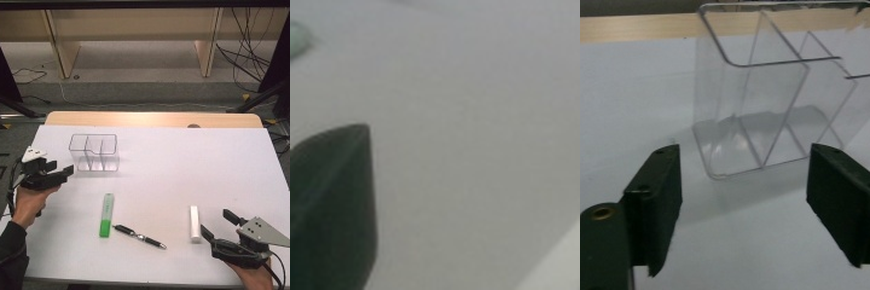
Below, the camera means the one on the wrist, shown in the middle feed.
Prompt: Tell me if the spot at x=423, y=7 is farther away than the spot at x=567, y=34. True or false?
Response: True

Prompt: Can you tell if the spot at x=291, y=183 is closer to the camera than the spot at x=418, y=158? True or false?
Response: True

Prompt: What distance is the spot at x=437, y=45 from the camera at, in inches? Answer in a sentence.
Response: The depth is 13.6 inches.

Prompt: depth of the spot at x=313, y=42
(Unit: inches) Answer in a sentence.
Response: The camera is 14.5 inches from the spot at x=313, y=42.

